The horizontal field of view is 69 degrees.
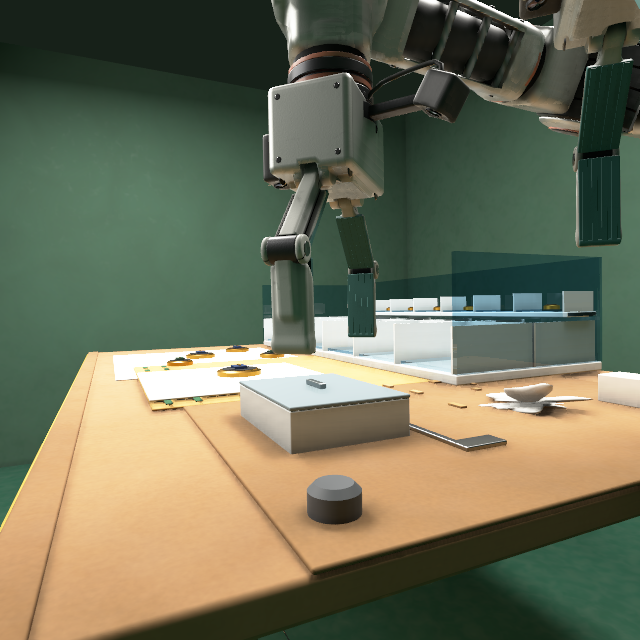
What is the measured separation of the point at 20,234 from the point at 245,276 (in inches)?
53.63

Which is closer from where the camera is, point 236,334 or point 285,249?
point 285,249

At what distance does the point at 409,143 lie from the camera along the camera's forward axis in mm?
3780

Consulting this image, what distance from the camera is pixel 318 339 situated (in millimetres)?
1733

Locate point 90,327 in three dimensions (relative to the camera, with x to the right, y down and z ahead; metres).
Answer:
(-1.421, 0.046, 2.885)

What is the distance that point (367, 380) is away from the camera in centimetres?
102.9

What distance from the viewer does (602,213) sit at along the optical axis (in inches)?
12.10

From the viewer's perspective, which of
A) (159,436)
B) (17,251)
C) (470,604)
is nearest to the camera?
(159,436)

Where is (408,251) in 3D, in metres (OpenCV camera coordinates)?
(0.728, -0.563, 3.833)

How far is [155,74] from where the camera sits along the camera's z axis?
3.020 metres

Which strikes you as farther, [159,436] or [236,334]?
[236,334]

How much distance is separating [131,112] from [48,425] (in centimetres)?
200.7

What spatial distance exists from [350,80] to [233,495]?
0.348 m

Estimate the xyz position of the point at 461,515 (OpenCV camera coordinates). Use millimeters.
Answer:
(109, 151, 360)

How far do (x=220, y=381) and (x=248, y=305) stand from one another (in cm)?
231.9

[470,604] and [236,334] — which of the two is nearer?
[470,604]

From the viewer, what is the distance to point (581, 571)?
1543 mm

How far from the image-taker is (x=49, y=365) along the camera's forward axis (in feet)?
9.176

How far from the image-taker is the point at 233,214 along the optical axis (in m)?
3.244

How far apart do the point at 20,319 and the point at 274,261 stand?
300.8cm

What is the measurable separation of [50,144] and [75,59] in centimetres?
55.0

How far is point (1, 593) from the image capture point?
0.273m

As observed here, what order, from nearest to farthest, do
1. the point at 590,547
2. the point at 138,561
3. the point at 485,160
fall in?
the point at 138,561 < the point at 590,547 < the point at 485,160
